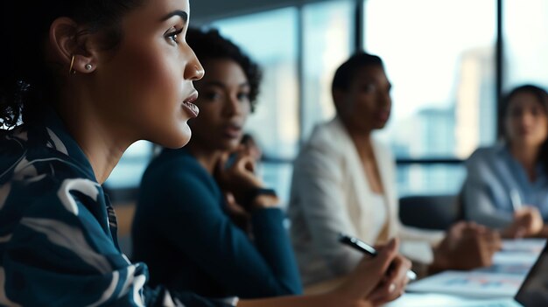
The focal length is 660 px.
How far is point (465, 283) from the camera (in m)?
1.045
